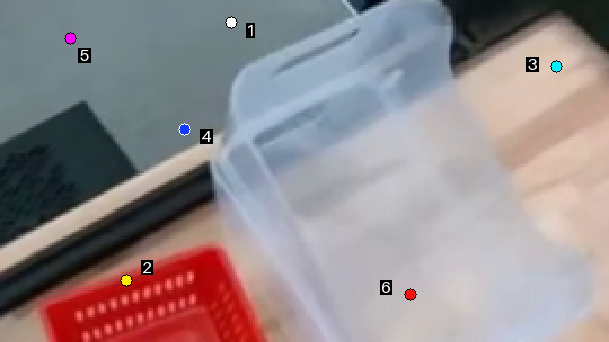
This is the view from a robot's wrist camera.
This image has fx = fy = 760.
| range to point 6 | 0.5 m |
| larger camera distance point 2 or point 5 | point 5 |
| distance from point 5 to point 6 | 1.4 m |
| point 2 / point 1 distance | 1.4 m |
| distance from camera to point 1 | 1.7 m |
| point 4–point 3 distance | 1.0 m |
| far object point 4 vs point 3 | point 4 |
